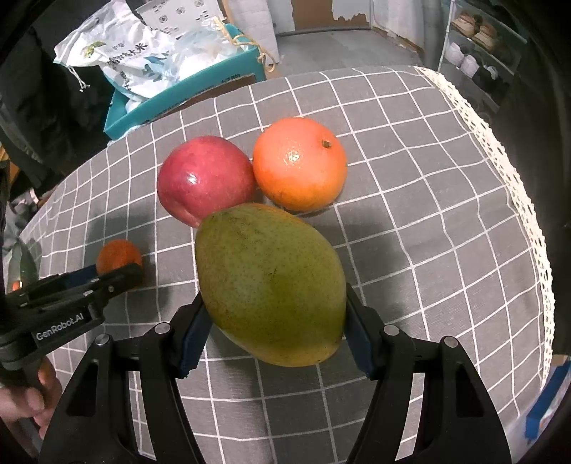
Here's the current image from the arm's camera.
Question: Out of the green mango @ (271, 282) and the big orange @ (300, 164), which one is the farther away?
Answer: the big orange

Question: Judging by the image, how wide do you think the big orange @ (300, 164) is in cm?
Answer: 6.1cm

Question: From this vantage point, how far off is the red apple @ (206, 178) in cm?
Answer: 12.1cm

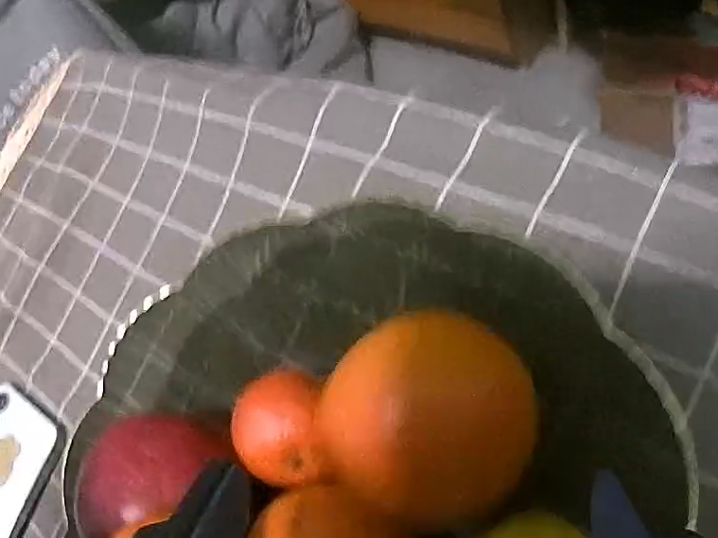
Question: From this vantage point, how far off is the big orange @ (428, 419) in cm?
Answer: 15.9cm

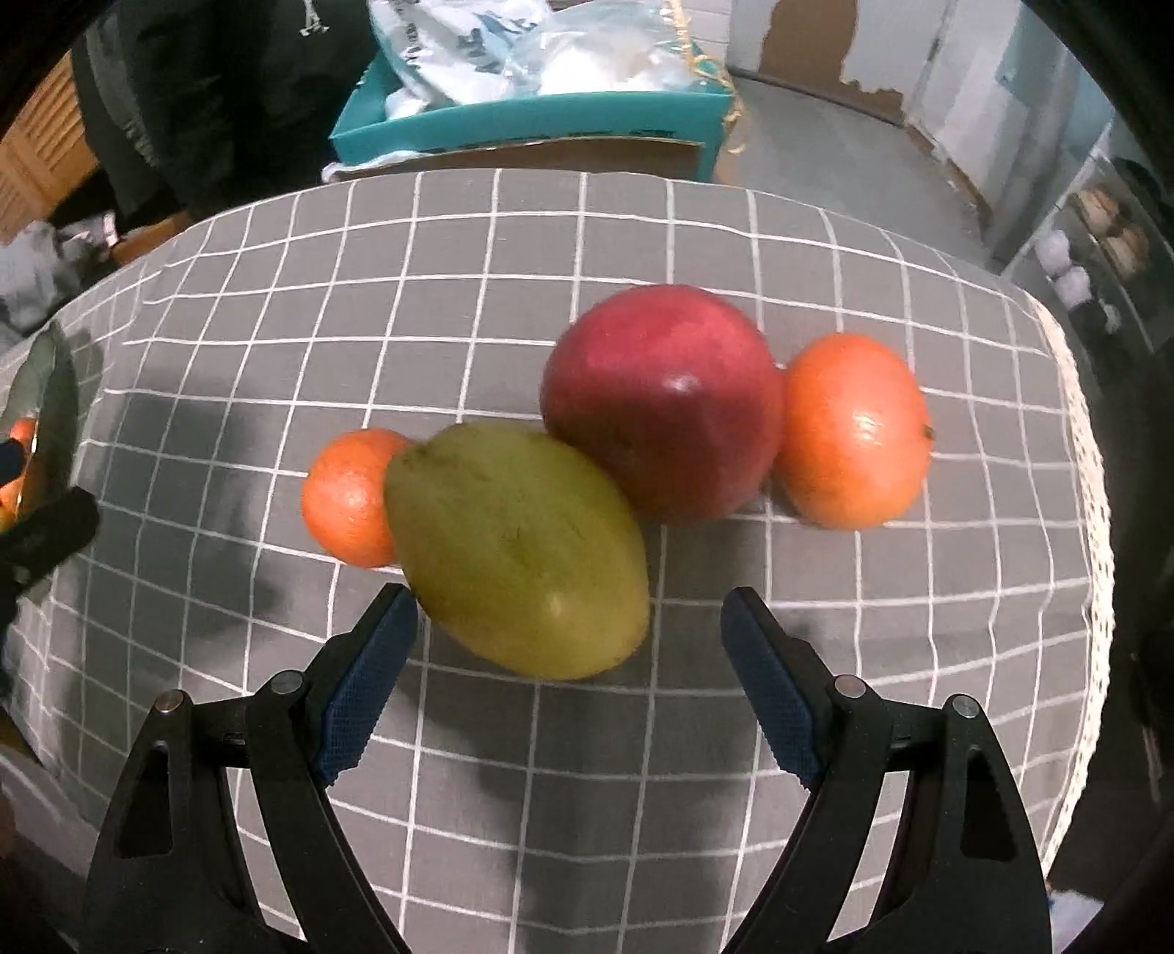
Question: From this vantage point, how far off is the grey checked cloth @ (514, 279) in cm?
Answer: 18.4cm

